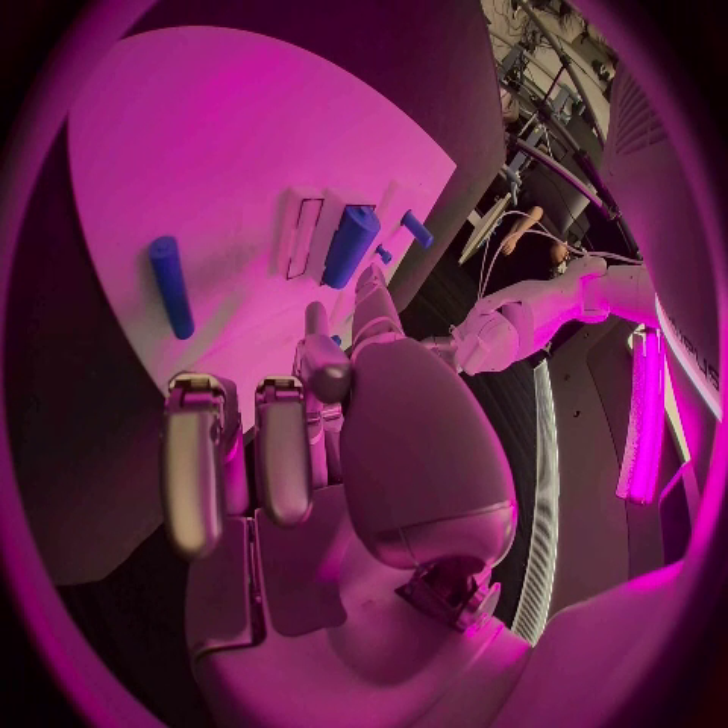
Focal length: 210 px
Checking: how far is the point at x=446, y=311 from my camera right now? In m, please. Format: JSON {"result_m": 1.702}
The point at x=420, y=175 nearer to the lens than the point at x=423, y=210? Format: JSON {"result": true}
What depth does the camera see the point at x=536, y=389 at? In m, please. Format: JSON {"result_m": 2.211}
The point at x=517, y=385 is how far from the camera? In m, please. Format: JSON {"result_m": 1.859}
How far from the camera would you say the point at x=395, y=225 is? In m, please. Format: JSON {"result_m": 0.233}
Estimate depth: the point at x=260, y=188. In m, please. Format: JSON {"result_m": 0.091}
